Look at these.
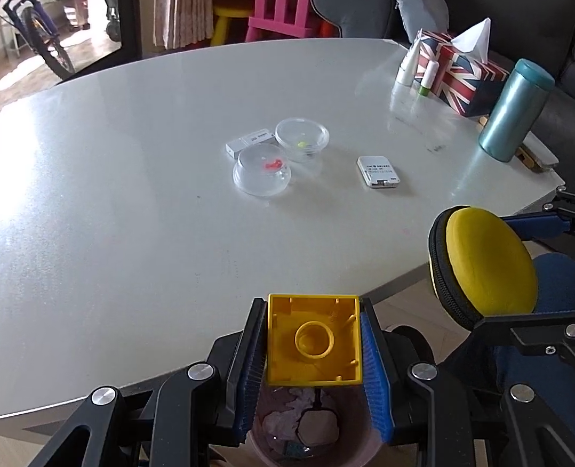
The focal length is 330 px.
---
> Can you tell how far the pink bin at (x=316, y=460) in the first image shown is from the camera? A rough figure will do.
About 502 mm from the camera.
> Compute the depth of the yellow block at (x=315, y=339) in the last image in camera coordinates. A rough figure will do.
It's about 106 mm away.
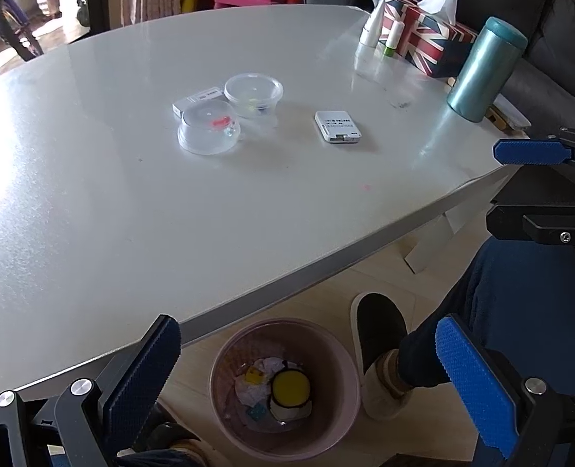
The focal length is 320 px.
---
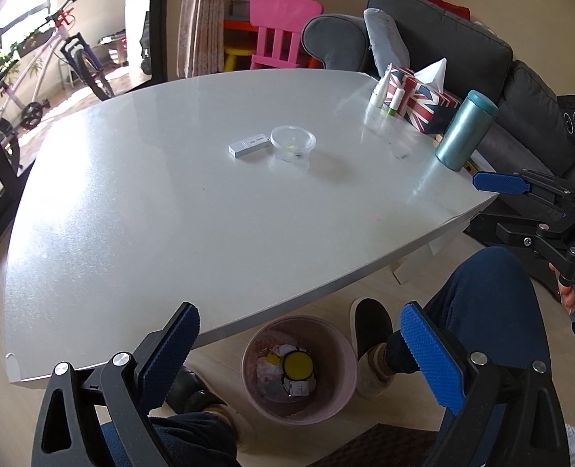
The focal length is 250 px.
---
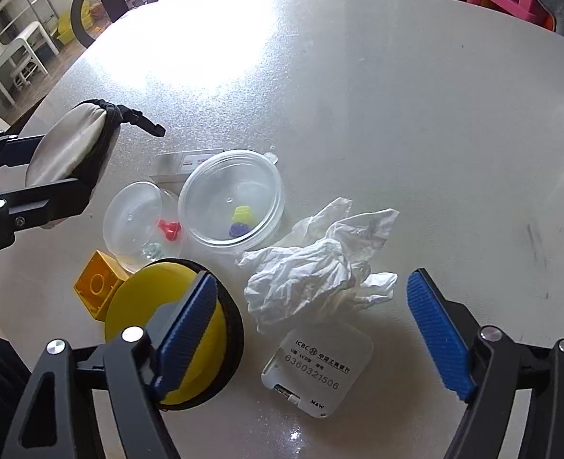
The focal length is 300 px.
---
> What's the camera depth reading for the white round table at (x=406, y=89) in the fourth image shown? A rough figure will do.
Depth: 192 mm.
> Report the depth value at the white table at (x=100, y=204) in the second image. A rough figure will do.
227 mm or so.
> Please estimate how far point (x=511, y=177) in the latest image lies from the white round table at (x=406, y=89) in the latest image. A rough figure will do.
Roughly 103 mm in a straight line.
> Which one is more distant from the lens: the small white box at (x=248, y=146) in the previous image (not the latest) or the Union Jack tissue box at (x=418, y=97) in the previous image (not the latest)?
The Union Jack tissue box is farther.
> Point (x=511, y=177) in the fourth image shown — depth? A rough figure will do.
Estimated at 148 mm.
